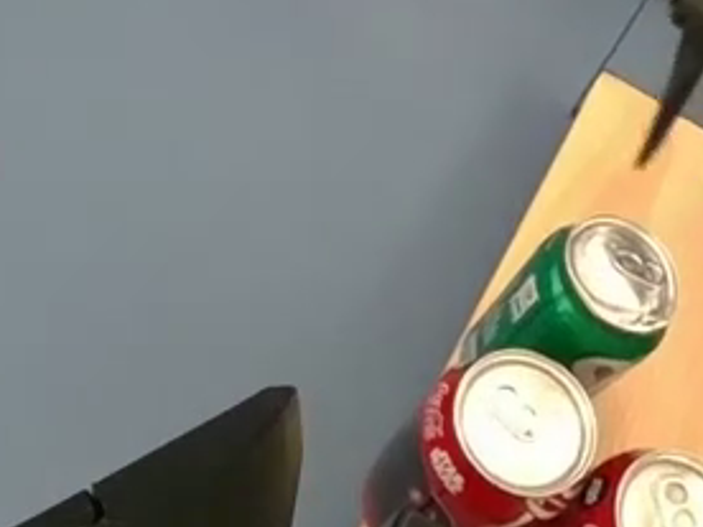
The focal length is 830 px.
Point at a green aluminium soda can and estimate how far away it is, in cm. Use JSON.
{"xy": [587, 301], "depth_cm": 31.3}
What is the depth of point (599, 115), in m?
0.55
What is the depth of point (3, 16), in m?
0.49
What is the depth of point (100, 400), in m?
0.40
